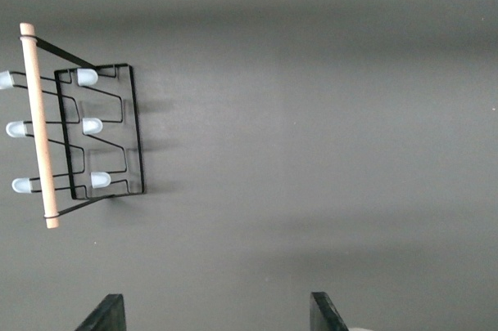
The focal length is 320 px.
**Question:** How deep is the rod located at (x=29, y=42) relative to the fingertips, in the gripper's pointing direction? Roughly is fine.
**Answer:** 9 in.

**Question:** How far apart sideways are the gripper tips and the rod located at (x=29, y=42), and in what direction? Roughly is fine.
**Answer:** 9 in left.

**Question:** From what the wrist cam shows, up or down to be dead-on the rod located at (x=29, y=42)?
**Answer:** Up.

